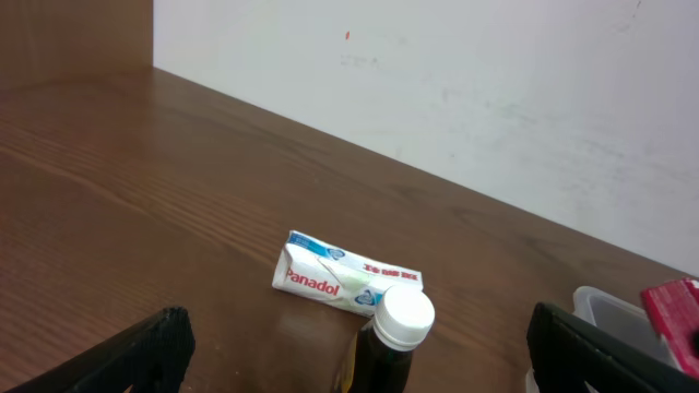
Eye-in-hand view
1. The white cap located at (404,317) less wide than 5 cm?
Yes.
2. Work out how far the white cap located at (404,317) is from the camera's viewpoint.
The white cap located at (404,317) sits about 18.3 cm away.
